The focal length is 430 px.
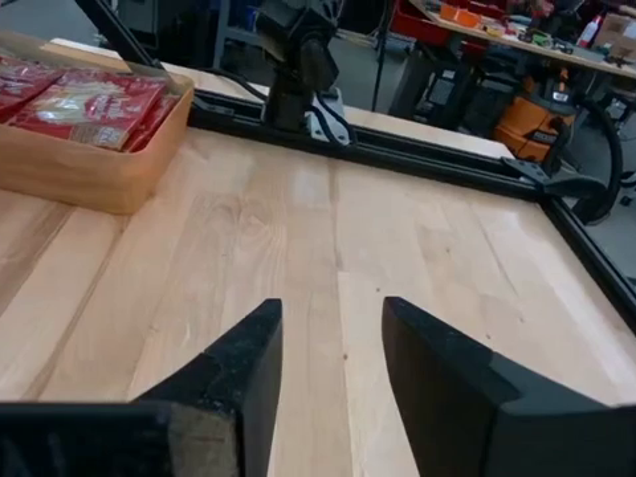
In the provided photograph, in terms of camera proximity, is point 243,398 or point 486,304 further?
point 486,304

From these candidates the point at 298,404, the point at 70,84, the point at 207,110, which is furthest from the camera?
the point at 207,110

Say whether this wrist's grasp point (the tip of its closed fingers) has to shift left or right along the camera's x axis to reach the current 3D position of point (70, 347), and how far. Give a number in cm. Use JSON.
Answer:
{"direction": "left", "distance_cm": 15.9}

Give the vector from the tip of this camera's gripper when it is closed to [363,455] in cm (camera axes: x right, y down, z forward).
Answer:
(2.4, 11.2, 15.2)

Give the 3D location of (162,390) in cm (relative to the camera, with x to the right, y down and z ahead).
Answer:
(-2.2, 2.2, 6.0)

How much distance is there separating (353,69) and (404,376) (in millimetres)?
3550

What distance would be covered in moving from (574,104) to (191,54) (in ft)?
7.984

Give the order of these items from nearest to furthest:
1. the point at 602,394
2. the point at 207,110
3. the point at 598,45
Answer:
the point at 602,394, the point at 207,110, the point at 598,45

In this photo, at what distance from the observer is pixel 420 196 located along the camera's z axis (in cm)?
52.6

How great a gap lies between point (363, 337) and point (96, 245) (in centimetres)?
22.1

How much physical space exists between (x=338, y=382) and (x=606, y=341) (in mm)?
278

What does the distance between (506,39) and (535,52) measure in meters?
0.199

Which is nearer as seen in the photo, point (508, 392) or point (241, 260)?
point (508, 392)

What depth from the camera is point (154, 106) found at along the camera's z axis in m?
0.411

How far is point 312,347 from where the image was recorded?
312 mm

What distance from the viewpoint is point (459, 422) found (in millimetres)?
69

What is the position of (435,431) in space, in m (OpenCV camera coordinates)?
(0.021, 0.034, 0.078)

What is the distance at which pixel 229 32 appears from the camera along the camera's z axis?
262.2 cm

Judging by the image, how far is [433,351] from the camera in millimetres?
77

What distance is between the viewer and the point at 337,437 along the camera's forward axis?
265 mm

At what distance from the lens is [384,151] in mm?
554

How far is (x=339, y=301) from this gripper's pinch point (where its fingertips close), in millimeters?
248

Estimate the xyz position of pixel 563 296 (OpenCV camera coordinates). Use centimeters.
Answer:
(24.8, 5.8, 44.9)

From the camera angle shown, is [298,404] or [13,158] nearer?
[298,404]

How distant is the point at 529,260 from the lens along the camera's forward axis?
0.482 m

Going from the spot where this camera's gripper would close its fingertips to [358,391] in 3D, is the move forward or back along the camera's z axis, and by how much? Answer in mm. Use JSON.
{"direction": "forward", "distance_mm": 185}

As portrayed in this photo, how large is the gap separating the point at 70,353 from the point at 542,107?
2.948 meters
